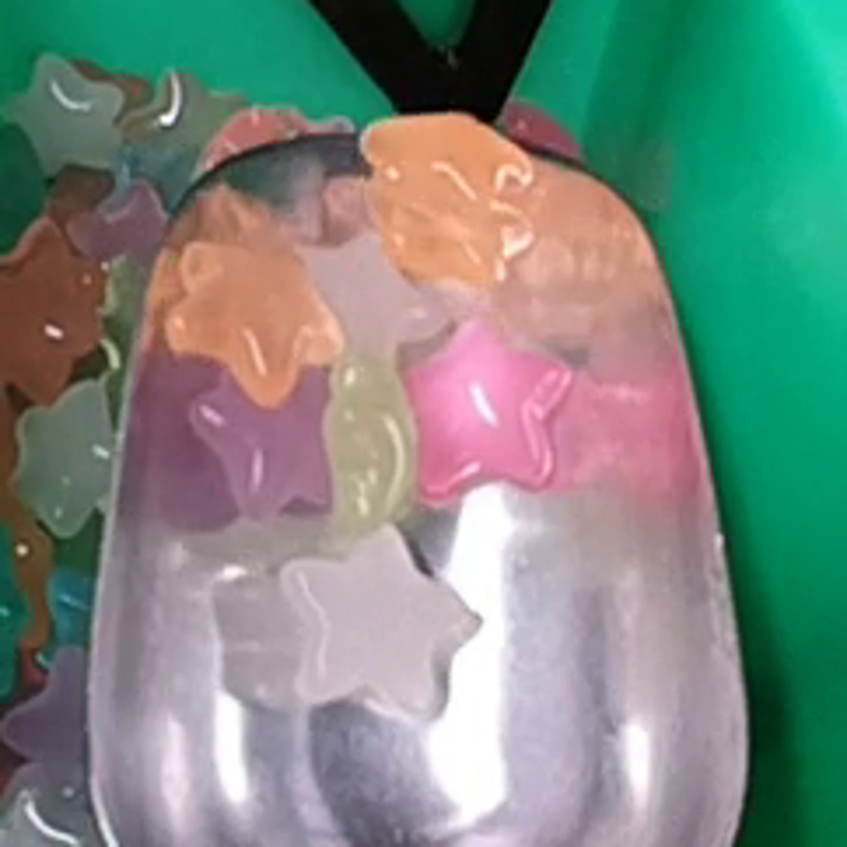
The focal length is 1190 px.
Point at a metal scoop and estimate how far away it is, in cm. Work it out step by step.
Pixel: (418, 722)
Edge pixels: (92, 717), (743, 717)
Apparent size = 743 - 92 = 651 px
Actual size ≈ 5.6 cm
Distance from the camera = focal length × actual size / apparent size = 1190 × 5.6 / 651 = 10.2 cm
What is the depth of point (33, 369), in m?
0.159
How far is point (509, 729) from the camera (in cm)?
9.5
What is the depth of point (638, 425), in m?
0.109
